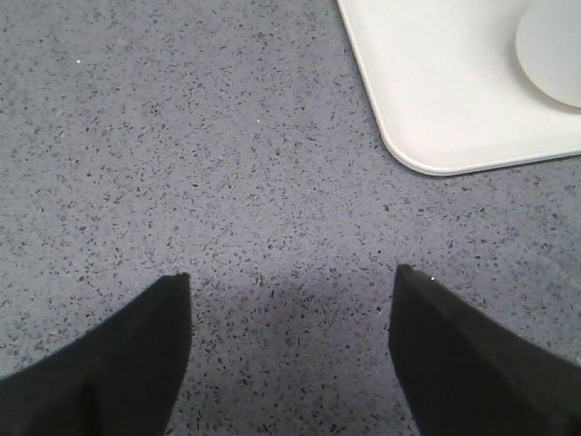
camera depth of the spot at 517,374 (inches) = 2.7
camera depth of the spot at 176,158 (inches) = 10.9
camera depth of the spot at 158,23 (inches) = 12.9
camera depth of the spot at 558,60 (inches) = 10.9
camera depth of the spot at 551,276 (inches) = 9.7
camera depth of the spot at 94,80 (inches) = 11.9
